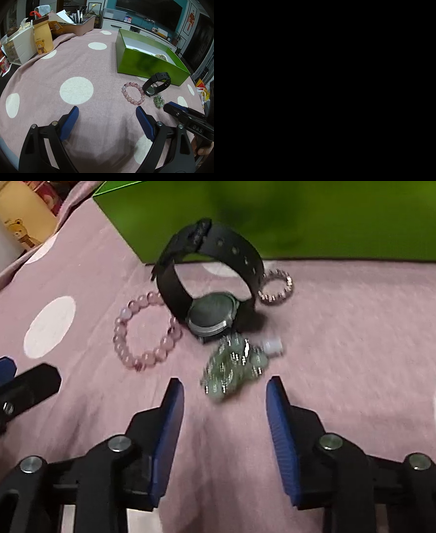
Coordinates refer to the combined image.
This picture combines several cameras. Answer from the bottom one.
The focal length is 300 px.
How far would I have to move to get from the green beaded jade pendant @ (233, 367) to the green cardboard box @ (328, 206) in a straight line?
0.092 m

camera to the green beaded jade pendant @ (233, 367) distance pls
0.144 m

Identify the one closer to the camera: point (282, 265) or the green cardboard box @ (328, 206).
the green cardboard box @ (328, 206)

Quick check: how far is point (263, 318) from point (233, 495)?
0.094 m

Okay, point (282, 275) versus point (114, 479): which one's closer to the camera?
point (114, 479)

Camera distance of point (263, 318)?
0.165 m

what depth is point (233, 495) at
0.125 m

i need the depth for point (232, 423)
0.143 m

